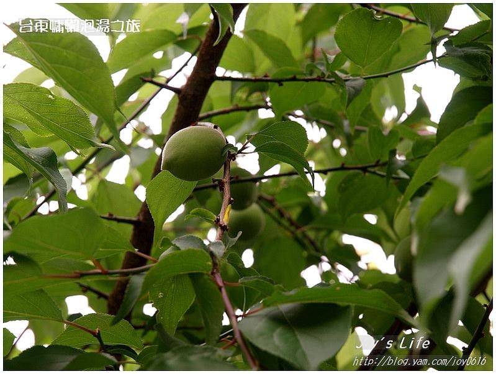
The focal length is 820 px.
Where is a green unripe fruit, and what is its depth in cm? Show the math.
Pixel: (194, 153)
Edge pixels: (162, 164), (225, 143)
Apparent size = sqrt((225 - 162)^2 + (164 - 143)^2) = 66 px
Physical size: about 3.7 cm
Distance = focal length * physical size / apparent size = 820 * 3.7 / 66 = 46.0 cm
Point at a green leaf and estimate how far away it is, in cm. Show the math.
Pixel: (72, 69)
Edge pixels: (15, 23), (117, 131)
Apparent size = sqrt((117 - 15)^2 + (131 - 23)^2) = 149 px
Physical size: about 7.0 cm
Distance = focal length * physical size / apparent size = 820 * 7.0 / 149 = 38.5 cm
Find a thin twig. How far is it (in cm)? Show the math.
Pixel: (321, 78)
Edge pixels: (216, 80), (442, 56)
Apparent size = sqrt((442 - 216)^2 + (80 - 56)^2) = 227 px
Physical size: about 15.4 cm
Distance = focal length * physical size / apparent size = 820 * 15.4 / 227 = 55.6 cm
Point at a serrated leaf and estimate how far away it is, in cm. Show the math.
Pixel: (342, 299)
Edge pixels: (264, 299), (417, 323)
Apparent size = sqrt((417 - 264)^2 + (323 - 299)^2) = 155 px
Physical size: about 7.0 cm
Distance = focal length * physical size / apparent size = 820 * 7.0 / 155 = 37.0 cm
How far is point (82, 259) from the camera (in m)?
0.405
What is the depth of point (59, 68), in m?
0.391
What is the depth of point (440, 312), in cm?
47.4
